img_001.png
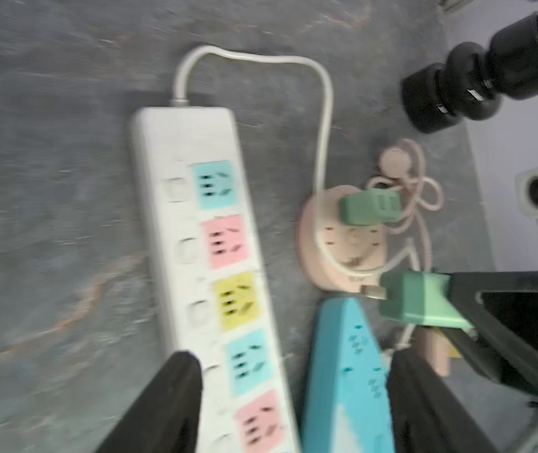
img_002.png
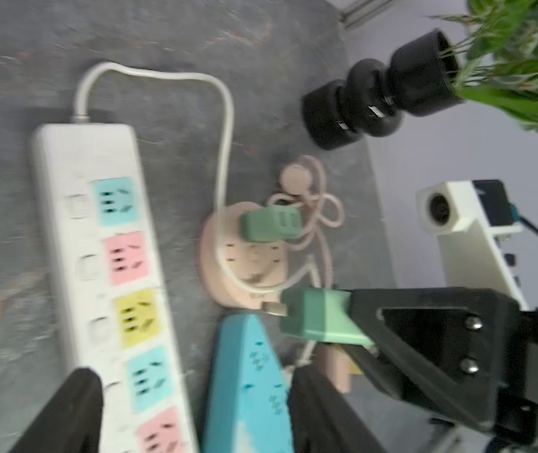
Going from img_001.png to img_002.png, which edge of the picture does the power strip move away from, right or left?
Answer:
right
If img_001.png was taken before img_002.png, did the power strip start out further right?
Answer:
yes
